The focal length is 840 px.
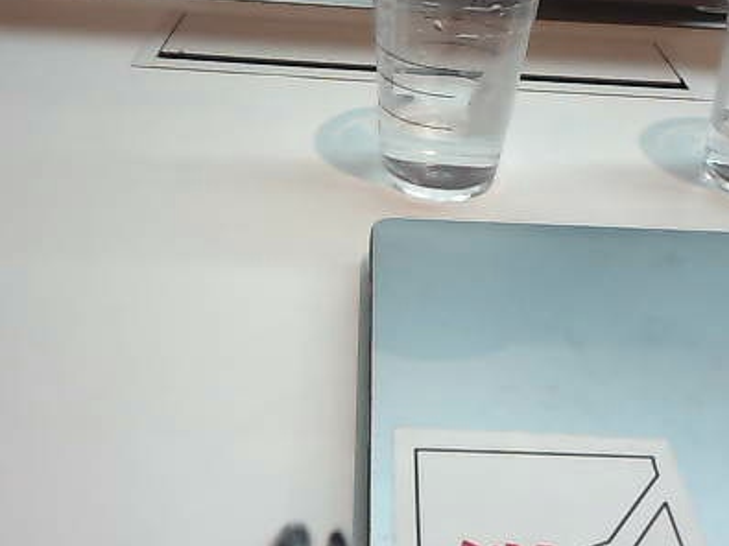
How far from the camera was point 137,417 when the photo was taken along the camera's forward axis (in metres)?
0.308

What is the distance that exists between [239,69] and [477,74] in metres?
0.234

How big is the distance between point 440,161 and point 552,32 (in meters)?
0.301

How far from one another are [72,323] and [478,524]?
0.189m

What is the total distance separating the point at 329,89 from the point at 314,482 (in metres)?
0.332

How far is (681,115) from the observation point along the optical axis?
1.802ft

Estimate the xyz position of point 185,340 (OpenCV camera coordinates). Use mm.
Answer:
(-72, 27, 343)

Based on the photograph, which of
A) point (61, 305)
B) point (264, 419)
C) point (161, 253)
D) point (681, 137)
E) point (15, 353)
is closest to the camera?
point (264, 419)

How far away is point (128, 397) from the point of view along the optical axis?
1.039 feet

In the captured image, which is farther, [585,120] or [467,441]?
[585,120]

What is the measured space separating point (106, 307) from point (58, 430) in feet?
0.229

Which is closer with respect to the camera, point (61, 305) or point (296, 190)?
point (61, 305)

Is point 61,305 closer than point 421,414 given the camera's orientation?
No

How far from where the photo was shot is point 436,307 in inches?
13.17

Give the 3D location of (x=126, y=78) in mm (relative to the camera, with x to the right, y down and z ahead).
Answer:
(-157, -129, 556)

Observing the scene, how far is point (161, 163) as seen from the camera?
46.2cm

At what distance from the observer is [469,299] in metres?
0.339

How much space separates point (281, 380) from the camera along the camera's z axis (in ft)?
1.070

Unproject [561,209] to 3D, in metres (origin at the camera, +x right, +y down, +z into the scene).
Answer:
(0.105, -0.034, 0.441)

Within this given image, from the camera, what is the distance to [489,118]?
1.368 feet

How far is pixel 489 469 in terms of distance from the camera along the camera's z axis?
26.7 cm

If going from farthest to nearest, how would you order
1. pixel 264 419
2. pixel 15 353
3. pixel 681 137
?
pixel 681 137 > pixel 15 353 > pixel 264 419

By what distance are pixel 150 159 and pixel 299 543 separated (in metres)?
0.266
